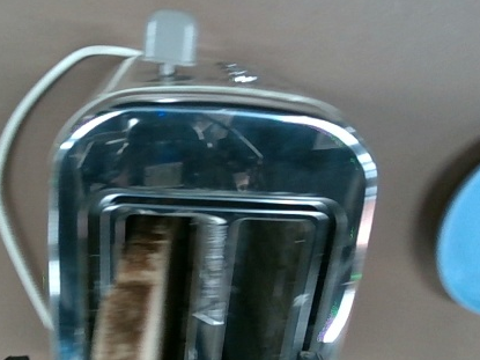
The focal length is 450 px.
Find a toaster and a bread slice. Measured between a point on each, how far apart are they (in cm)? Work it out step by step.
Toaster: pixel (208, 148), depth ≈ 19.1 cm
Bread slice: pixel (128, 329), depth ≈ 18.1 cm
Offset across the image ≈ 8.1 cm
Depth offset = 19.1 − 18.1 = 1.0 cm
Straight-line distance = √(offset across the image² + depth offset²) = √(8.1² + 1.0²) = 8.2 cm
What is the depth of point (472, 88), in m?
0.383
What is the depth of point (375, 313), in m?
0.466
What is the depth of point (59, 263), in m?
0.206
